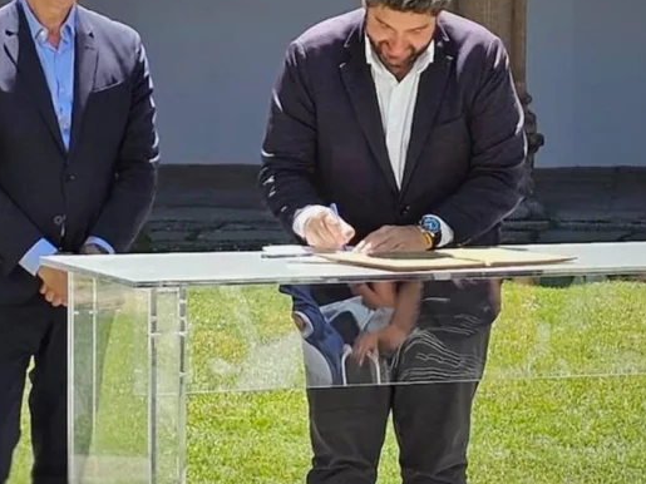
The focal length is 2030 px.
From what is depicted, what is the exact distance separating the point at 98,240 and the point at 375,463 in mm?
802

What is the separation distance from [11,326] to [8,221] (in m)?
0.23

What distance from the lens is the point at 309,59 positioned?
4.46 m

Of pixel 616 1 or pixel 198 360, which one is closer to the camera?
pixel 198 360

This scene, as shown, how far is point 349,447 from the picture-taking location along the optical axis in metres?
4.48

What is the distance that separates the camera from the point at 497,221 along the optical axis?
4504mm

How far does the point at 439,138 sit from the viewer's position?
4500 mm

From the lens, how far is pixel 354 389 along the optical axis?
14.6ft

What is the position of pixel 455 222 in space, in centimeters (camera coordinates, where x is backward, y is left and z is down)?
(-441, -29, -4)

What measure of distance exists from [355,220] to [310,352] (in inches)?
25.8

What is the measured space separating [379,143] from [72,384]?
0.99 metres

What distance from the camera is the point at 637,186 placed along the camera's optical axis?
48.6 feet

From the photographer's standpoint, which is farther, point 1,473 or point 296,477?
point 296,477

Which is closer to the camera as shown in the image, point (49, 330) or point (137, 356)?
point (137, 356)

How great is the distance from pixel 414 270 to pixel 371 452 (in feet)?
2.48

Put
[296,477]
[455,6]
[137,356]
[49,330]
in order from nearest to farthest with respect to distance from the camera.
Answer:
[137,356]
[49,330]
[296,477]
[455,6]

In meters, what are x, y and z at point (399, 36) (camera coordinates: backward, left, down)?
(-4.30, -0.16, -0.43)

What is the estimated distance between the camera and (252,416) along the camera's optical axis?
7660 mm

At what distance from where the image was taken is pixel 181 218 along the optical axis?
12.7 metres

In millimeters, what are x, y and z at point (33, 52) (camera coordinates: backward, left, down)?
(-4391, 628, -412)

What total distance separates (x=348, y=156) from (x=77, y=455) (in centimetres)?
101

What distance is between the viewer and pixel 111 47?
14.7ft

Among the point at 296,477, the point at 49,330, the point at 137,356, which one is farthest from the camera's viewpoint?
the point at 296,477
